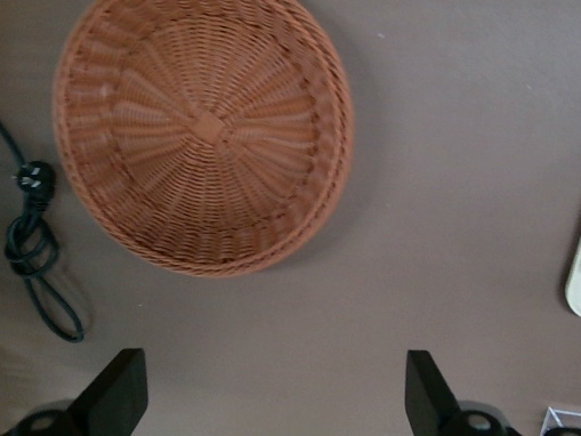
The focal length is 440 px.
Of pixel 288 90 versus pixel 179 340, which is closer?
pixel 288 90

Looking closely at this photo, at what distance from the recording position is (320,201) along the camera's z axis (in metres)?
0.416

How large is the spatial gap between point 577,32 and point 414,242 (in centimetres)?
25.1

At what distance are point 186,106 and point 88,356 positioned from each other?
1.160ft

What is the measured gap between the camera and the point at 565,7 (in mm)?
391

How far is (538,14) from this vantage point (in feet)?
1.300

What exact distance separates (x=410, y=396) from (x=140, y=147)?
16.27 inches

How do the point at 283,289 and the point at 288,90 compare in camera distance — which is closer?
the point at 288,90

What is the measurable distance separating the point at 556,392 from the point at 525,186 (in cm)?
24.9

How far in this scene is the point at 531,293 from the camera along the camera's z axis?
1.539ft

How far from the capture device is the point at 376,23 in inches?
16.53

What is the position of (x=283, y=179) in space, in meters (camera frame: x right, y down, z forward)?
(-0.007, -0.040, 0.462)

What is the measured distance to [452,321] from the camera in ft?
1.612

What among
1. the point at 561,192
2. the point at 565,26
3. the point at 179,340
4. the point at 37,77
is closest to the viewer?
the point at 565,26

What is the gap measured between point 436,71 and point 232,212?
0.831 ft

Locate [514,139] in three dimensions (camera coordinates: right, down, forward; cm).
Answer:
(22.3, -7.8, 42.9)

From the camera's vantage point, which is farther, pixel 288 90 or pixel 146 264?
pixel 146 264

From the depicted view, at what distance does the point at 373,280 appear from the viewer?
49.2cm

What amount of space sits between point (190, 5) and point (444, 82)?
255 millimetres

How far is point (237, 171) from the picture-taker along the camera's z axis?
0.465 metres

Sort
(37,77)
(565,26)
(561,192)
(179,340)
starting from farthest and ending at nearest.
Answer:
(179,340) > (37,77) > (561,192) > (565,26)

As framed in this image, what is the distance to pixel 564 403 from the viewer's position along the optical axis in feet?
1.630

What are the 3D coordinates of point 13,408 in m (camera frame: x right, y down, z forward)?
(-0.378, 0.259, 0.622)
